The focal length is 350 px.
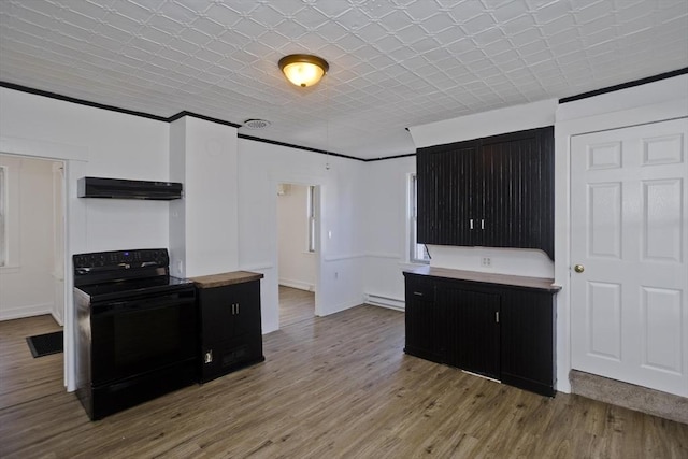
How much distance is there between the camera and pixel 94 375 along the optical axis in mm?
2672

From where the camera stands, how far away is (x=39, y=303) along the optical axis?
5500 millimetres

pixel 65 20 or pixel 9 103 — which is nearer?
pixel 65 20

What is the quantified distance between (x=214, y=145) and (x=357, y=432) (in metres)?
3.03

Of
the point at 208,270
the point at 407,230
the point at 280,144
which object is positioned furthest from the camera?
the point at 407,230

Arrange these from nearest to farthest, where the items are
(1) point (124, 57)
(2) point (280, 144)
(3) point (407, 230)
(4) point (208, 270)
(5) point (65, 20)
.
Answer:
(5) point (65, 20) → (1) point (124, 57) → (4) point (208, 270) → (2) point (280, 144) → (3) point (407, 230)

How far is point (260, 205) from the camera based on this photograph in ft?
15.2

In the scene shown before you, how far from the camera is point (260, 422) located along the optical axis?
2643 millimetres

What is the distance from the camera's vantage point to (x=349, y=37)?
2107mm

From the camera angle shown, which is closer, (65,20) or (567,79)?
(65,20)

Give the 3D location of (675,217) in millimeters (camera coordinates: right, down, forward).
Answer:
(2489, -89, 2646)

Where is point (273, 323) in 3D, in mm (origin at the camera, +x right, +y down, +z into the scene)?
(-955, 1269, 4785)

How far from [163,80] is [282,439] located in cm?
281

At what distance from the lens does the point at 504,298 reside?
129 inches

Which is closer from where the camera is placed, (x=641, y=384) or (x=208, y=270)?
(x=641, y=384)

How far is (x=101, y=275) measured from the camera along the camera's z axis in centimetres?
323

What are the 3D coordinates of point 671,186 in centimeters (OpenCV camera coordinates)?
(246, -32, 265)

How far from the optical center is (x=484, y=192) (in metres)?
3.66

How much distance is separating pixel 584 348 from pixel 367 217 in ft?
12.6

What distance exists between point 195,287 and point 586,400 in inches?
139

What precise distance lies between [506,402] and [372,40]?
2959 millimetres

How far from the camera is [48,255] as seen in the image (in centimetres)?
560

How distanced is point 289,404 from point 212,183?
2307 millimetres
